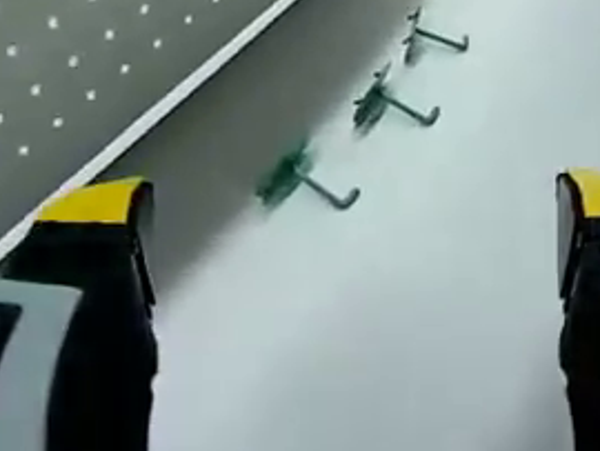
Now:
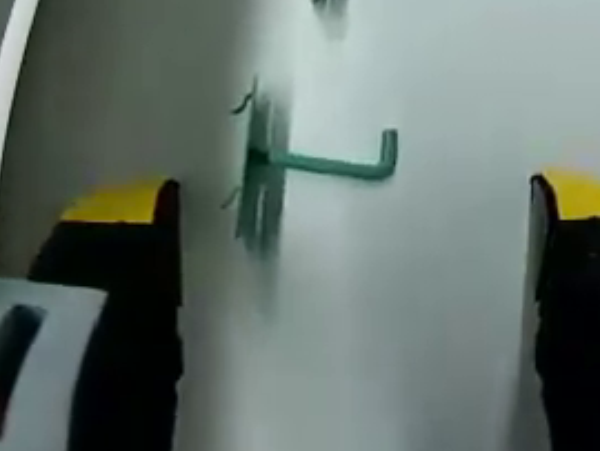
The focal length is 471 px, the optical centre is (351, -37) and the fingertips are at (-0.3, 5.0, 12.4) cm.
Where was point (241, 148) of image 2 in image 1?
[281, 158]
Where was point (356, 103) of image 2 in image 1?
[350, 171]
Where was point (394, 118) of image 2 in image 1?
[363, 187]
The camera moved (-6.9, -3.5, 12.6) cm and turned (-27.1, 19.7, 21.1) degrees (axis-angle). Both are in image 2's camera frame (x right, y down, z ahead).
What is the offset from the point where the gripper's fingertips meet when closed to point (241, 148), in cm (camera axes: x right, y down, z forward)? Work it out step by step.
Same point in image 1: (281, 158)
Lens distortion: too large to triangulate
Estimated depth ≈ 12.6 cm
Right of the camera ≈ -3.2 cm
Down from the camera ≈ 5.3 cm
From the fingertips = (right, down, depth) - fingertips = (-3.2, 5.3, 12.6) - (-0.3, 5.0, 12.4) = (-2.9, 0.3, 0.2) cm
If I closed now, would that point be between the fingertips? maybe
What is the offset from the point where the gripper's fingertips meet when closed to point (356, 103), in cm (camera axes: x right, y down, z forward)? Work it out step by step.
Same point in image 1: (350, 171)
Lens distortion: too large to triangulate
Estimated depth ≈ 13.3 cm
Right of the camera ≈ 0.1 cm
Down from the camera ≈ 4.1 cm
From the fingertips = (right, down, depth) - fingertips = (0.1, 4.1, 13.3) - (-0.3, 5.0, 12.4) = (0.4, -0.9, 0.9) cm
If I closed now, would that point be between the fingertips? maybe
